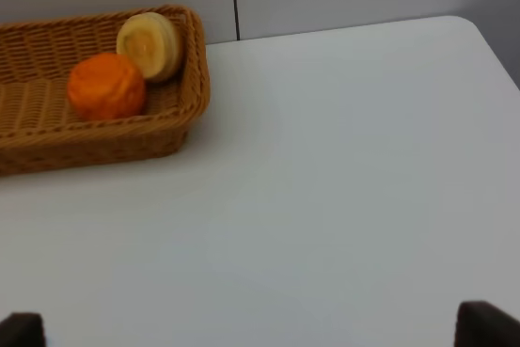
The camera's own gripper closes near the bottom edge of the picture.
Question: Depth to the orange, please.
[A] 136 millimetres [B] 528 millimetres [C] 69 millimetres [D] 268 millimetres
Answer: [B]

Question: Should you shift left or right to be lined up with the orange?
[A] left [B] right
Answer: [A]

